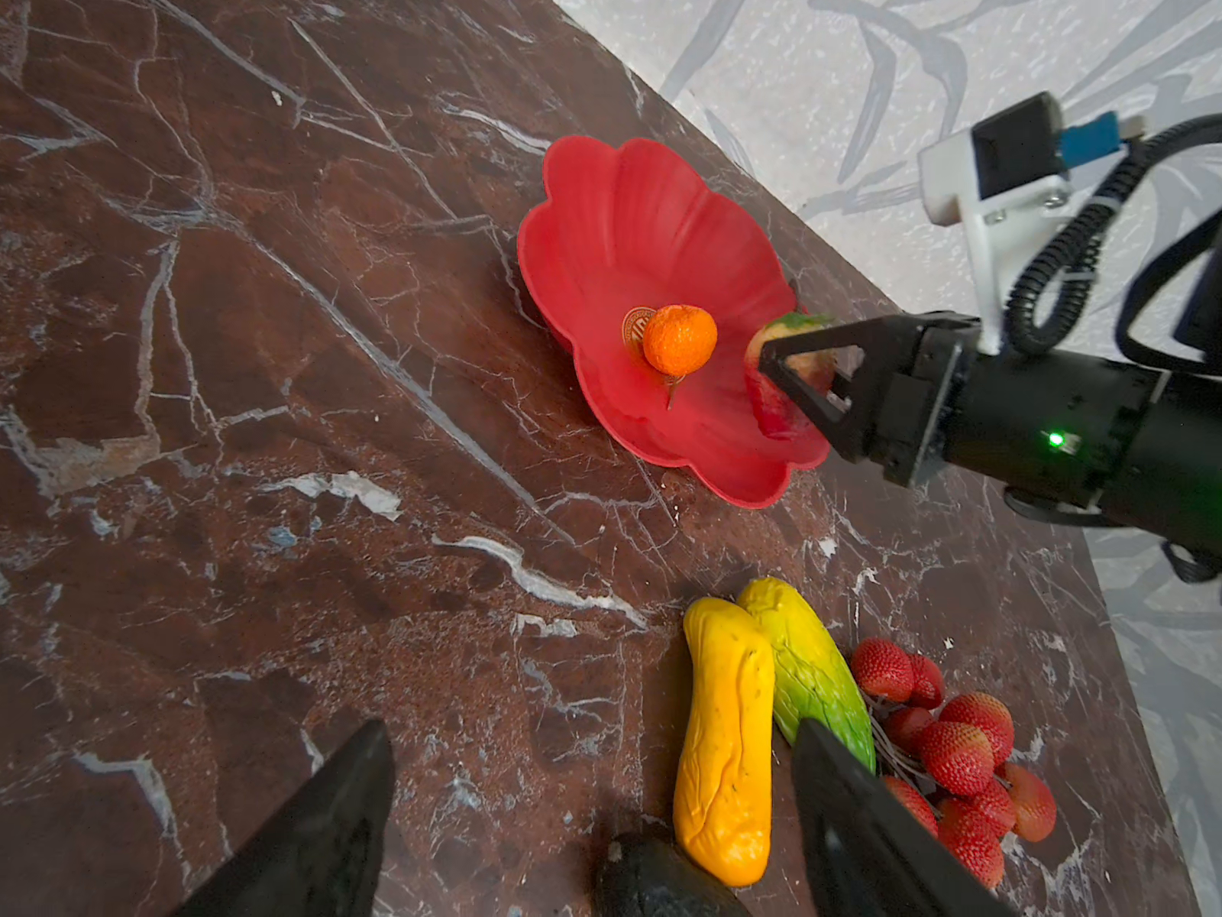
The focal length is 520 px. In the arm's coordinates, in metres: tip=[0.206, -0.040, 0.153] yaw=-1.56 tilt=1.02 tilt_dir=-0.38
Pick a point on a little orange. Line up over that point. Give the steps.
Little orange: at (678, 345)
Going straight down, the gripper lands at: (390, 736)
Gap right in the picture ~ 0.136 m
Gap up in the picture ~ 0.209 m
Picture right, in the arm's axes = (cos(yaw), sin(yaw)) = (cos(-1.56), sin(-1.56)) = (0.011, -1.000)
Picture up, in the arm's axes = (-sin(yaw), cos(yaw)) = (1.000, 0.011)
Move = gap right * picture right + gap up * picture up = 0.136 * (0.011, -1.000) + 0.209 * (1.000, 0.011) = (0.210, -0.134) m
Goal = tip + move = (0.206, -0.040) + (0.210, -0.134) = (0.416, -0.174) m
Length of the move = sqrt(0.210**2 + (-0.134)**2) = 0.249 m
Already lined up (within 0.02 m)? 0.249 >= 0.02, so no
